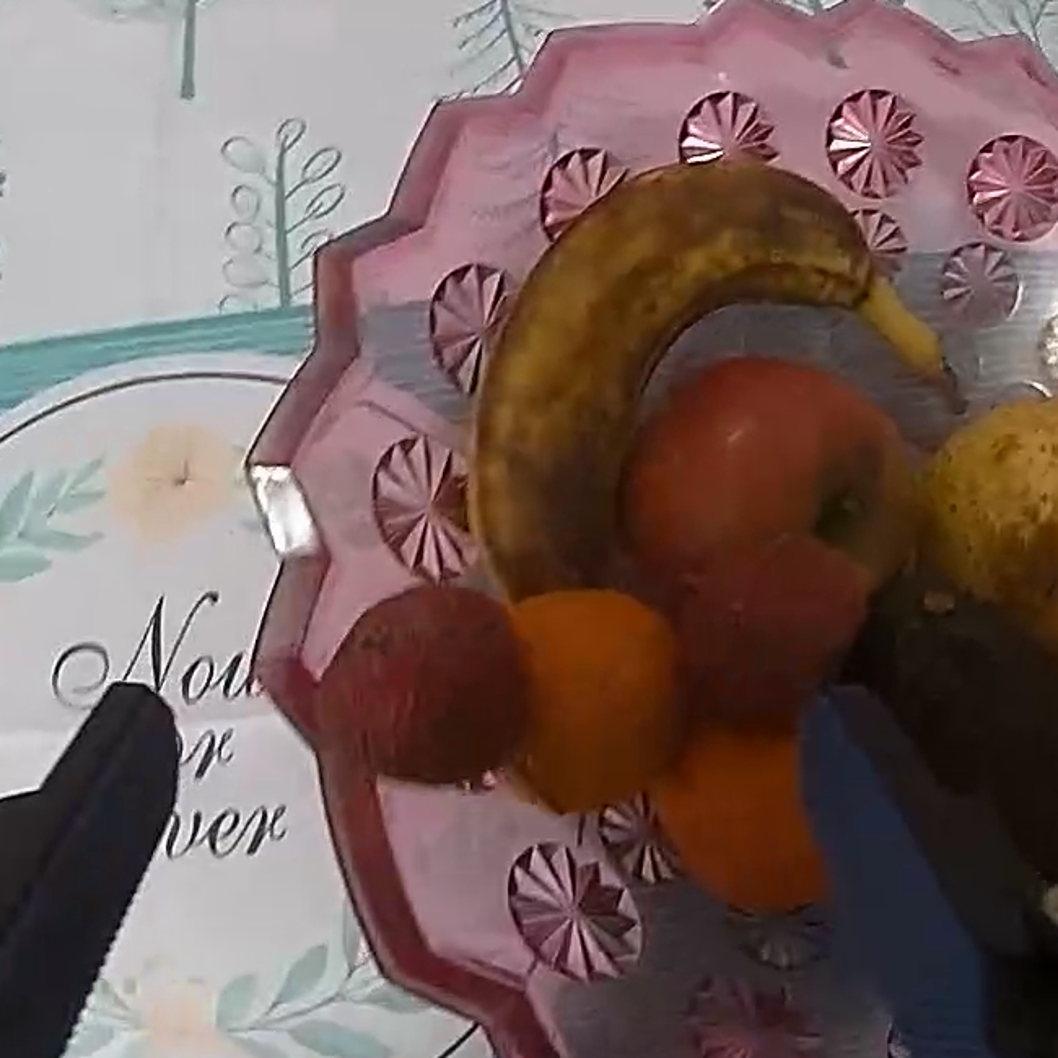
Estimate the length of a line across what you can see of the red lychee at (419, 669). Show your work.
Real size ≈ 3.0 cm
Edge pixels: (412, 588), (431, 785)
Apparent size = √((431 - 412)² + (785 - 588)²) = 198 px
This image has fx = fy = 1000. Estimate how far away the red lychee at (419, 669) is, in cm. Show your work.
Depth = focal length × real size / apparent size = 1000 × 3.0 / 198 = 15.2 cm
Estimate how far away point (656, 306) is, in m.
0.20
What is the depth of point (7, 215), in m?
0.28
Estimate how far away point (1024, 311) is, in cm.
24.4
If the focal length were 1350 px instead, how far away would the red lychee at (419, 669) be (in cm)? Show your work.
Depth = focal length × real size / apparent size = 1350 × 3.0 / 198 = 20.5 cm
